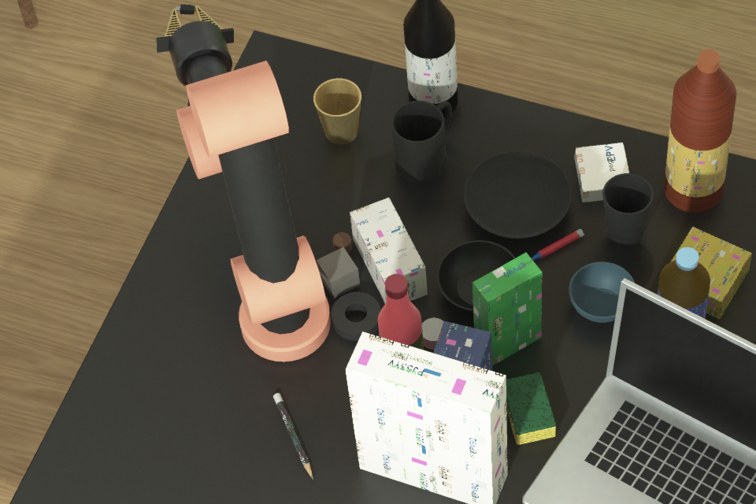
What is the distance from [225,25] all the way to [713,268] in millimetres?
1546

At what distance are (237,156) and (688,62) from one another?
1607mm

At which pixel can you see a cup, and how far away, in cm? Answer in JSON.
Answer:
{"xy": [339, 109], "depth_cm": 317.6}

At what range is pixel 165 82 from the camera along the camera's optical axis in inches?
161.93

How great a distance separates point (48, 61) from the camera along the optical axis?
13.653 feet

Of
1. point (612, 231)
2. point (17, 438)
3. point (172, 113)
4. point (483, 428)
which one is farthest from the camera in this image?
point (172, 113)

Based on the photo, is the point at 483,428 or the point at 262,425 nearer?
the point at 483,428

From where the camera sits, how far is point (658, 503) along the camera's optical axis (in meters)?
2.787

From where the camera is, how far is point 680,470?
9.228ft

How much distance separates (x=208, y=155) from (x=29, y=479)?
1.819 feet

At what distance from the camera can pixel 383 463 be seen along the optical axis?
2815mm

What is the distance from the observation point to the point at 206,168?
9.107ft

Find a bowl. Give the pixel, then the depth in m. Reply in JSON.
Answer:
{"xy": [597, 290], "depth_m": 2.989}

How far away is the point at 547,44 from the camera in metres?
4.108

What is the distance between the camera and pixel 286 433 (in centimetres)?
289.5

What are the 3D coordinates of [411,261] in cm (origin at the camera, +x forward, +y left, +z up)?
(295.1, -4.8, -1.4)

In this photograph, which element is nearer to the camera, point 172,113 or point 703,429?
point 703,429

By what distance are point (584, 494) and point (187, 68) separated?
806mm

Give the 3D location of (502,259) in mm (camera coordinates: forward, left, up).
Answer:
(3009, -181, -11)
